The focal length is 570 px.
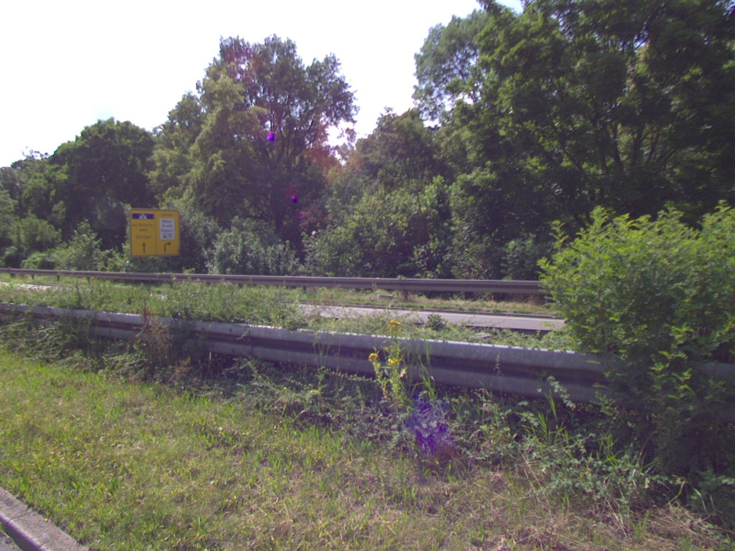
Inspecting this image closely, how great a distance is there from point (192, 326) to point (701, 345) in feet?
13.9

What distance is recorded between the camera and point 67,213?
63571 mm

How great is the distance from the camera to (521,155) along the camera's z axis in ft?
57.1

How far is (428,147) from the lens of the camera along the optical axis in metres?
42.7

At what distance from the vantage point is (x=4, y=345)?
7.78 meters

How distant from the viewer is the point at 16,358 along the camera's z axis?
7.12 m

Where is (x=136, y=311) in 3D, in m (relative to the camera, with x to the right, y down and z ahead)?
(-2.56, 0.39, 6.16)

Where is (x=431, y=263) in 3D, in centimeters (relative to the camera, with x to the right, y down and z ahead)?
(232, -41, 2150)

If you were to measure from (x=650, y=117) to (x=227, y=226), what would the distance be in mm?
23962

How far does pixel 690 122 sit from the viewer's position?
555 inches

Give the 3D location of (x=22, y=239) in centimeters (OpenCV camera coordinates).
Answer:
(-3084, -309, 4876)

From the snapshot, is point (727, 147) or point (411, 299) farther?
point (411, 299)

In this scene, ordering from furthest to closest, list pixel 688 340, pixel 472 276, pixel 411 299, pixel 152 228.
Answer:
1. pixel 152 228
2. pixel 472 276
3. pixel 411 299
4. pixel 688 340

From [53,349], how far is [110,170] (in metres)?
67.1

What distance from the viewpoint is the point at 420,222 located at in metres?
21.7

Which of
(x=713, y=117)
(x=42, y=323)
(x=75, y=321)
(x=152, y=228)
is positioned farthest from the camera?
(x=152, y=228)

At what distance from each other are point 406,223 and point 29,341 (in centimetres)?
1609

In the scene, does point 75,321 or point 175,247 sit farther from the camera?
point 175,247

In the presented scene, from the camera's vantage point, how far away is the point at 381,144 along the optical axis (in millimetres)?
45603

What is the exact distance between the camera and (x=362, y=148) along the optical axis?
54.8m

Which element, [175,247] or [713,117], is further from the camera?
[175,247]

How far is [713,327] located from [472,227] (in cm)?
1568

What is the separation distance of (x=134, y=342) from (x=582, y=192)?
45.5 ft
